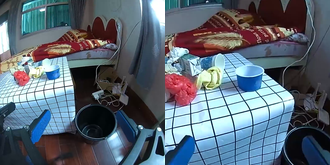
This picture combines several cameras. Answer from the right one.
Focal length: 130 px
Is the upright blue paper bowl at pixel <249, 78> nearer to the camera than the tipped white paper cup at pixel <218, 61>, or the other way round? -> The upright blue paper bowl is nearer the lens.
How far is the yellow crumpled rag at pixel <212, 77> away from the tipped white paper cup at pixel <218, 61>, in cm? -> The distance is about 10.8 cm.
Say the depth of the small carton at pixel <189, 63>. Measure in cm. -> It's 35.3 cm away.
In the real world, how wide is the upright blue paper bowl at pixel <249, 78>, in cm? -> Just about 6.8 cm.
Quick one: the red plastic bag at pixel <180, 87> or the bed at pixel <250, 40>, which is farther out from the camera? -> Probably the bed.
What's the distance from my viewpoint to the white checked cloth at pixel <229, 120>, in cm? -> The camera is 27.7 cm from the white checked cloth at pixel <229, 120>.
